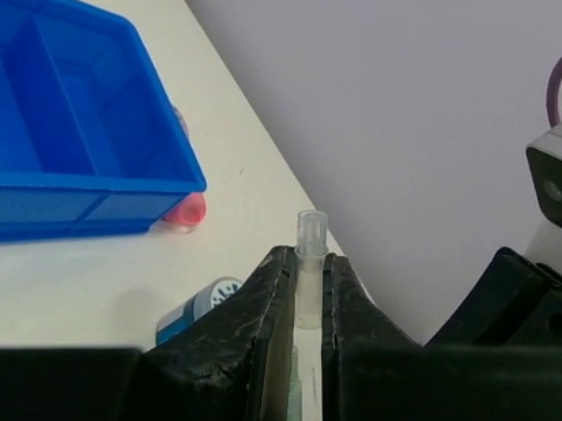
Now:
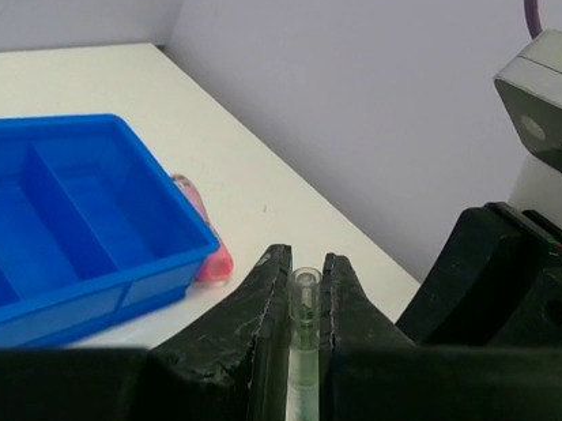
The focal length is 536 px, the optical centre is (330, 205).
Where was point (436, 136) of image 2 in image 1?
[427, 153]
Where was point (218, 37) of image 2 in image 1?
out of view
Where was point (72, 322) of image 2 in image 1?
[32, 216]
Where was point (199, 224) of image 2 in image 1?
[190, 158]
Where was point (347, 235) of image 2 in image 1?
hidden
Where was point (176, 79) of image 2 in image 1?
[183, 16]
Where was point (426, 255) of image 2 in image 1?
[381, 266]
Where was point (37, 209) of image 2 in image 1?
[15, 89]
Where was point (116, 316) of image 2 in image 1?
[74, 227]
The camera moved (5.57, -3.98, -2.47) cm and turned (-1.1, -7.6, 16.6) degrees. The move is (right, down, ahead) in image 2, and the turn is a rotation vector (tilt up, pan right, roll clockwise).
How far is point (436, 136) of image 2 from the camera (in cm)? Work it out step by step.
Match in image 1: (427, 153)
Lens distortion: small
Without the rotation = (427, 153) rotated by (1.1, 7.6, -16.6) degrees = (481, 104)
Shift in x = 481 - 436 = 45 px
Pixels from centre = 481 - 330 = 151 px
Depth = (focal length × move right - pixels from centre × move ahead) / shift = (536 × 5.57 - 151 × (-2.47)) / 45 = (2985.52 - (-372.97)) / 45 = 3358.49 / 45 = 74.6 cm
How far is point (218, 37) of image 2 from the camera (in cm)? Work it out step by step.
Match in image 1: out of view, so can't triangulate
Depth ≈ 87.0 cm
